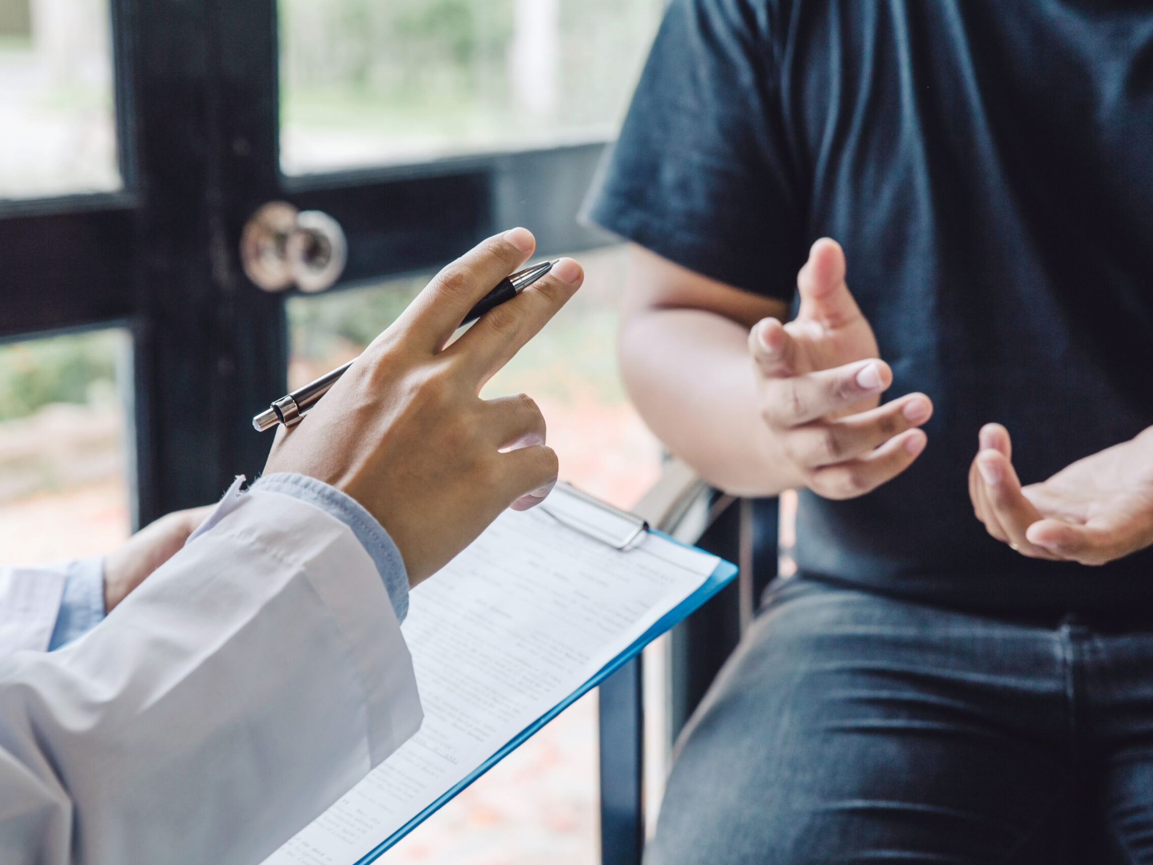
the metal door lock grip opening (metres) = 0.055
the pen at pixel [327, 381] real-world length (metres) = 0.138
